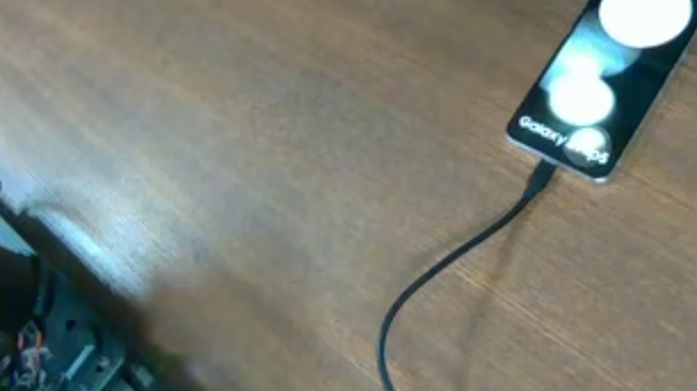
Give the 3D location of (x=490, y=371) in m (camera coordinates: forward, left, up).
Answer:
(0.412, -0.078, -0.094)

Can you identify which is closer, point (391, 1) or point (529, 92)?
point (529, 92)

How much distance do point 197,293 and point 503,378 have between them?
0.668 ft

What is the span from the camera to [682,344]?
0.38 metres

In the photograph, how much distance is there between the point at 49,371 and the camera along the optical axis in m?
0.47

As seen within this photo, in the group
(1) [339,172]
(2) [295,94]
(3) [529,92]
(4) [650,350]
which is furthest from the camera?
(2) [295,94]

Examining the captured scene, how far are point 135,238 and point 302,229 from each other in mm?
126

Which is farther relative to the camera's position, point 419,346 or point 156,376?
point 156,376

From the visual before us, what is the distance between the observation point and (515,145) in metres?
0.46

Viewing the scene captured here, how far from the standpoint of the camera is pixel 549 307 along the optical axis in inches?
16.23

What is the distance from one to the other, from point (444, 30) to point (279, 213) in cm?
16.9

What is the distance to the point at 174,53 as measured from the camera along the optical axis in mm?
588

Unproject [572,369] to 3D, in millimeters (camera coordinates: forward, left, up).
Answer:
(397, -118, -91)

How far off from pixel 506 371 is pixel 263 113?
245 mm

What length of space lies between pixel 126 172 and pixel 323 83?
0.16m

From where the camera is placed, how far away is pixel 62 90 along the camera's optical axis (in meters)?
0.61

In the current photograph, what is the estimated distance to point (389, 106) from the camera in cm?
49.9

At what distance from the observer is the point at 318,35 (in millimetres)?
545

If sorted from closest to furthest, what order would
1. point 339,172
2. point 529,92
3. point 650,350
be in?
point 650,350 → point 529,92 → point 339,172

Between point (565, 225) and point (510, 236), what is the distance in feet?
0.11

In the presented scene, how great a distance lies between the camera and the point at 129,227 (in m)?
0.54

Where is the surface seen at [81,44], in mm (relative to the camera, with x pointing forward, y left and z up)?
(630, 226, 129)

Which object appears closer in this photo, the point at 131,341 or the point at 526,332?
the point at 526,332
